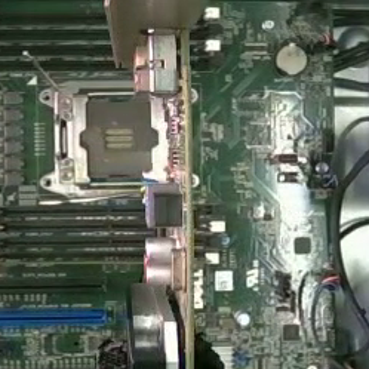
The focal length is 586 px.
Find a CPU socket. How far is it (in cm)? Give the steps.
Location: (101, 142)
Endpoints: (104, 80), (104, 196)
Size in pixels = 196 - 80 = 116 px
True size ~ 7.5 cm
Depth = focal length * true size / size in pixels = 586 * 7.5 / 116 = 37.9 cm
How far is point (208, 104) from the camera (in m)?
0.39
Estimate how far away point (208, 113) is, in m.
0.39
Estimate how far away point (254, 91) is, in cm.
38.6
